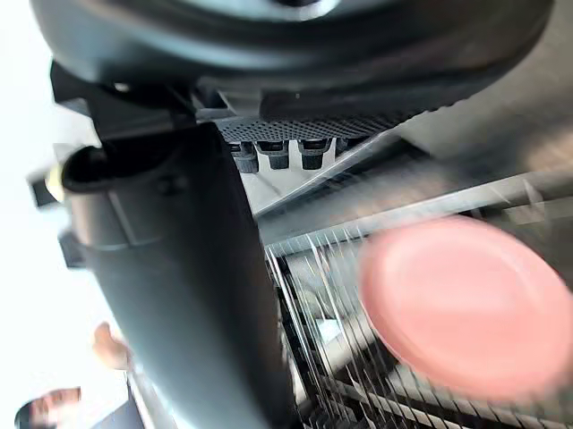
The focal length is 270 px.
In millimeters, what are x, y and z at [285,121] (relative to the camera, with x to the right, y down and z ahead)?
(-2, -24, 67)

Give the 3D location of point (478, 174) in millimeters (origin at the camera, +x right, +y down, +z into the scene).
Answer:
(111, -26, 160)

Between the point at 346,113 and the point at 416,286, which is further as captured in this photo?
the point at 416,286

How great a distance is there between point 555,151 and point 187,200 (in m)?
0.203

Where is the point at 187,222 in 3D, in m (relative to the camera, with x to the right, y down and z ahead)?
(-0.020, 0.001, 0.053)

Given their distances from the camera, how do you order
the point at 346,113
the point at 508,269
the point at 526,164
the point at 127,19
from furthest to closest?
the point at 508,269
the point at 526,164
the point at 346,113
the point at 127,19

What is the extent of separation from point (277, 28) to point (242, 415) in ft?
0.302

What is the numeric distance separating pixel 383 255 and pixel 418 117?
0.616 feet

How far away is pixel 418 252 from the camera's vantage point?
0.302 metres

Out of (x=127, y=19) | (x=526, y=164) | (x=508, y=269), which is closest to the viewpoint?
(x=127, y=19)

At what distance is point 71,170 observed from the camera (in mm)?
49

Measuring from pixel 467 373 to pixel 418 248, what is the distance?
151mm

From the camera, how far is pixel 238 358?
6.9cm

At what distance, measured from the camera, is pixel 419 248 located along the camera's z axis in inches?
11.82

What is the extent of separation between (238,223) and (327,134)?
4.1 centimetres

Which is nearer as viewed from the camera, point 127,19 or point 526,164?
point 127,19

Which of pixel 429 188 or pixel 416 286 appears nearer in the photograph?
pixel 429 188

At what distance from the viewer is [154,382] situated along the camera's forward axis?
0.228 ft

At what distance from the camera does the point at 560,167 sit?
6.05 inches

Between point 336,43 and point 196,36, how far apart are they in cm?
2.1

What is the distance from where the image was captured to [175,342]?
2.42 inches

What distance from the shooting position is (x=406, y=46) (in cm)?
4.3

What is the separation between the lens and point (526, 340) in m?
0.259
